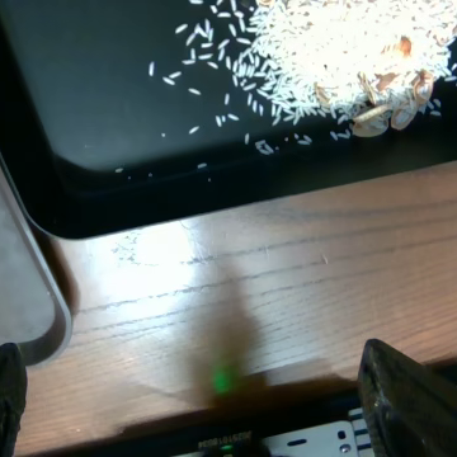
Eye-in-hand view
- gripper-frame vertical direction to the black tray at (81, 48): Up
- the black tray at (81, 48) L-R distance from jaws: Left 2 inches
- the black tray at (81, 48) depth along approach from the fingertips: 6 inches
